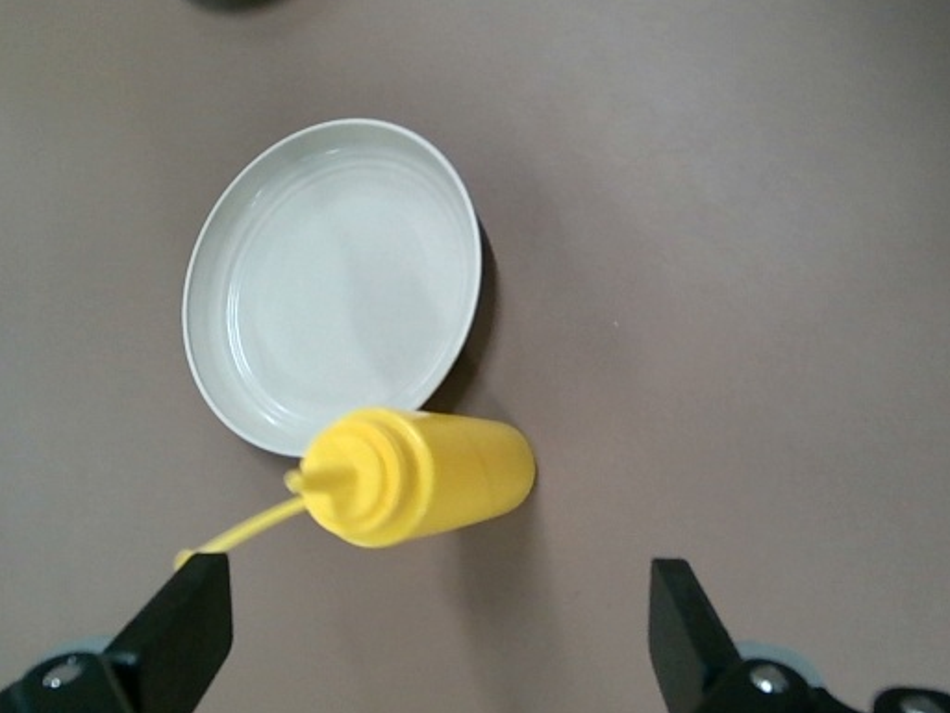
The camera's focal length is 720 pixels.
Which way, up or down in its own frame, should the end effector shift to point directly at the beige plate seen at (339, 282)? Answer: Up.
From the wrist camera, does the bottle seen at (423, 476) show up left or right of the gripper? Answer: Left.
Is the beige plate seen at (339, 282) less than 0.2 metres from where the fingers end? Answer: No.
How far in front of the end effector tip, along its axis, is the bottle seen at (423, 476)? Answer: 0.083 metres.
